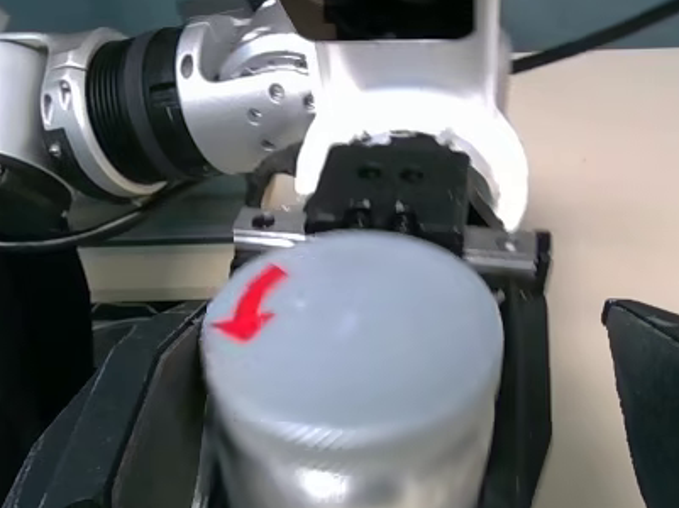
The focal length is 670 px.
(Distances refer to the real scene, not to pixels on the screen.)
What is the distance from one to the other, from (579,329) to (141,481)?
1.013 ft

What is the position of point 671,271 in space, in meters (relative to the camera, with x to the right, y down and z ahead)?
(0.192, 0.010, 0.380)

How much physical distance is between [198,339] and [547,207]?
0.373 metres

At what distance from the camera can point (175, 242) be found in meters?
1.205

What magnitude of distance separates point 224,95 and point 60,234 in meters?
0.115

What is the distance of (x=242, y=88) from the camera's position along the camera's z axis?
25.9cm

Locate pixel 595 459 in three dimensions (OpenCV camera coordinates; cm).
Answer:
(11.2, 9.0, 28.5)

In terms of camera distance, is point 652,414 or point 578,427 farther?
point 578,427

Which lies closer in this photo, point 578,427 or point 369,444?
point 369,444

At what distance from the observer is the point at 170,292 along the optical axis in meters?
1.110

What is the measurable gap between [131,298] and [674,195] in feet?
2.916

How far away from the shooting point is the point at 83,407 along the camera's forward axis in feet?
0.282

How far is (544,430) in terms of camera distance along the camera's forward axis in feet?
0.474

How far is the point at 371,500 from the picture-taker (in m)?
0.102

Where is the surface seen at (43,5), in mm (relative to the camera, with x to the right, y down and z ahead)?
(-486, -407, 1125)

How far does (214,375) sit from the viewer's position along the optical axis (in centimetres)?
10.5

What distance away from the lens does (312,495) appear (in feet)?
0.337

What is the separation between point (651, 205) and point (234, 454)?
0.402m

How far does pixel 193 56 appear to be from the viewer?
0.258 meters

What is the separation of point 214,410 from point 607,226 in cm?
37.1
